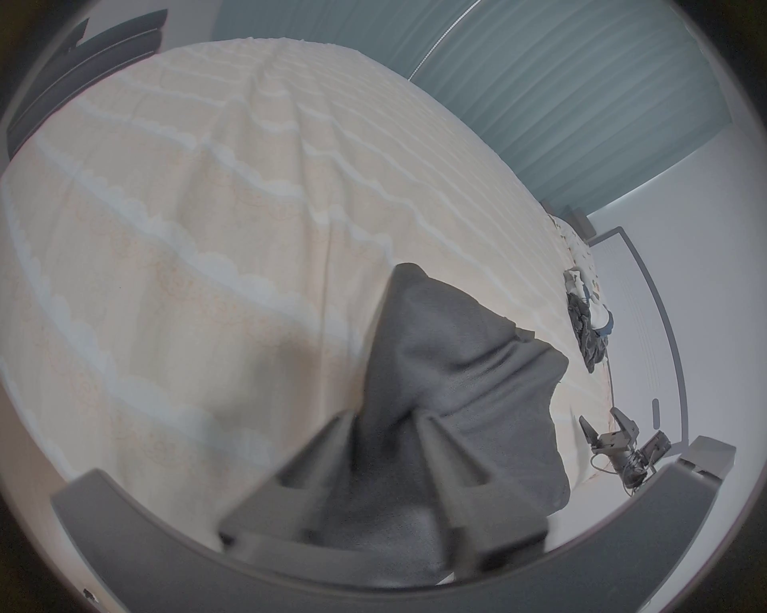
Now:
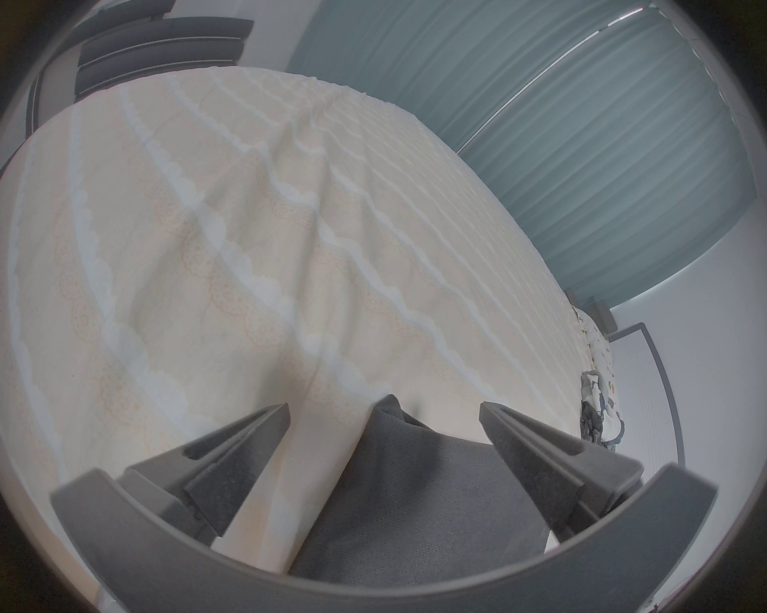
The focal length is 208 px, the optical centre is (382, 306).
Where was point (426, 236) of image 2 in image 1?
[392, 147]
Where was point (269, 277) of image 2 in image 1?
[278, 179]
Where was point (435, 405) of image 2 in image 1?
[427, 262]
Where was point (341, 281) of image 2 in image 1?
[332, 177]
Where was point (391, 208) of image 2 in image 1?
[356, 128]
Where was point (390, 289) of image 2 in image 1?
[371, 182]
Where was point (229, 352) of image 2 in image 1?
[262, 228]
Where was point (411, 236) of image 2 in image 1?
[379, 147]
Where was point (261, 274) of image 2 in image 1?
[271, 178]
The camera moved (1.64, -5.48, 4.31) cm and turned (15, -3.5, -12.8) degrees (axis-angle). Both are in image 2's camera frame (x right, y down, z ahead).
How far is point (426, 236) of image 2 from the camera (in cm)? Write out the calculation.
In image 1: (392, 147)
Lens distortion: too large to triangulate
Estimated depth ≈ 24.5 cm
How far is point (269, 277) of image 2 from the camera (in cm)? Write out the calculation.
In image 1: (278, 179)
Lens distortion: too large to triangulate
Estimated depth ≈ 11.4 cm
